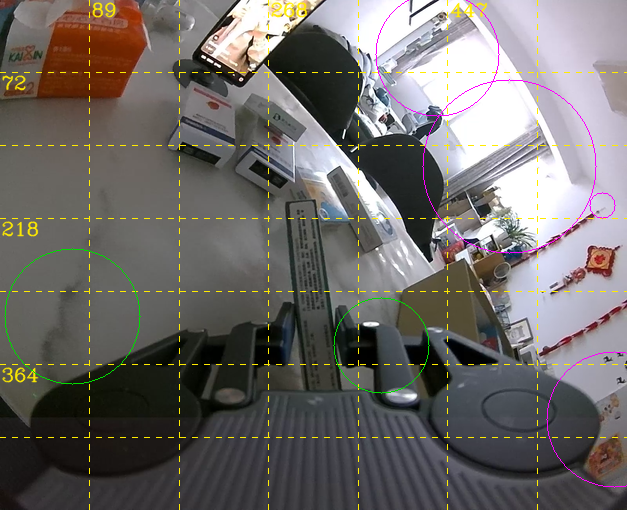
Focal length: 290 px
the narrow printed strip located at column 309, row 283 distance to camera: 14 centimeters
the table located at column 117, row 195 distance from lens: 16 centimeters
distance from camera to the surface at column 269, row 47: 25 centimeters
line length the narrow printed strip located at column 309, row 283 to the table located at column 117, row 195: 14 centimeters
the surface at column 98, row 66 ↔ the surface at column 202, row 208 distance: 14 centimeters
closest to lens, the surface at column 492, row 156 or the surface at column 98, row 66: the surface at column 98, row 66
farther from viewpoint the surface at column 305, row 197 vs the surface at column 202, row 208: the surface at column 305, row 197
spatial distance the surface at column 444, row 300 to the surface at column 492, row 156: 471 centimeters
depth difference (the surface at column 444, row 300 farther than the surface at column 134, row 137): 13 centimeters
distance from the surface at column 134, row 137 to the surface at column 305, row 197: 18 centimeters
